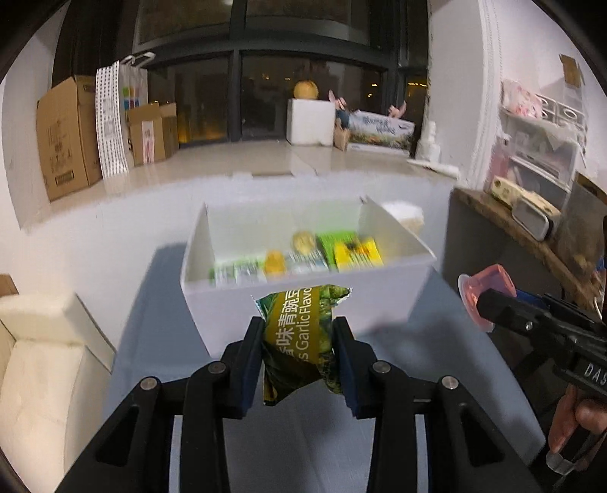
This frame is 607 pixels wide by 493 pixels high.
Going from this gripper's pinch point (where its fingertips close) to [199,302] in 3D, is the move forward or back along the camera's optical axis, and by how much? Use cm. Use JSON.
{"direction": "forward", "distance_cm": 7.2}

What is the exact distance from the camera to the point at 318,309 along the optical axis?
4.52 inches

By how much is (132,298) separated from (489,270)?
75.2 cm

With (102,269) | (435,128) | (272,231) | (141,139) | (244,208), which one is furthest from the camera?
(435,128)

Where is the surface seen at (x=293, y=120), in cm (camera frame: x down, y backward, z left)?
(-51.0, -72.8, 1.9)

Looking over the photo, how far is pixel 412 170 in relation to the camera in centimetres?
62.1

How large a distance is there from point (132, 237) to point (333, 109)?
0.78 meters

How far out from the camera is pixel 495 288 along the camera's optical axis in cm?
11.2

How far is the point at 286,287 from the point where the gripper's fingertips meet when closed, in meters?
0.09

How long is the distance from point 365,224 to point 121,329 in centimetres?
81.6

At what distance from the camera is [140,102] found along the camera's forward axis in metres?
0.59

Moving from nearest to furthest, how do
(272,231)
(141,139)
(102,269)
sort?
(272,231) → (102,269) → (141,139)

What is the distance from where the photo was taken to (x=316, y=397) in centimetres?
23.1

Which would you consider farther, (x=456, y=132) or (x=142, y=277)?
(x=456, y=132)

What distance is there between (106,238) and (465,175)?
3.561 ft

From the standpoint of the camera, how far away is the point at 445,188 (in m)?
0.60

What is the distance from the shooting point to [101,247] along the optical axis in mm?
436

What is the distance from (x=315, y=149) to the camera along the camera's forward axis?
72.6 centimetres

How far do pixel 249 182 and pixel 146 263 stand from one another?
33.0cm

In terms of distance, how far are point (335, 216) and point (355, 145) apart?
0.51 m

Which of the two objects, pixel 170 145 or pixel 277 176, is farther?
pixel 170 145

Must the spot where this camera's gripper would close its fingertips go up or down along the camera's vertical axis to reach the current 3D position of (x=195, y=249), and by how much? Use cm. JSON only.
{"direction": "up", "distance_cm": 5.1}

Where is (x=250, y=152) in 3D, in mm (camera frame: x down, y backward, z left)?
(-348, -666, 154)

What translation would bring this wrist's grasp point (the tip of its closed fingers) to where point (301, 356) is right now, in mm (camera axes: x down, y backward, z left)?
(7, 33, -1)

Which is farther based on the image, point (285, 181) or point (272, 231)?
point (285, 181)

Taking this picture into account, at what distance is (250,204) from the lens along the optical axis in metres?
0.37

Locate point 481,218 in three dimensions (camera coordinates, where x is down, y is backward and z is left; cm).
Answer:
(-18.0, -72.3, -73.8)
